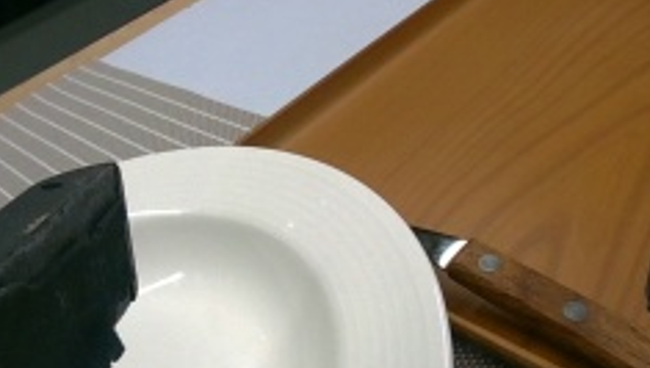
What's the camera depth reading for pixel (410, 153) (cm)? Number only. 25.3
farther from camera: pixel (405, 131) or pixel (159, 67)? pixel (159, 67)
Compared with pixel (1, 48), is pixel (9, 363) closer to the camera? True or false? true
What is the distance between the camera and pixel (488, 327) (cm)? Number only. 17.3
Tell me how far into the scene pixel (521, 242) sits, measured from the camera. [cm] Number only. 19.7
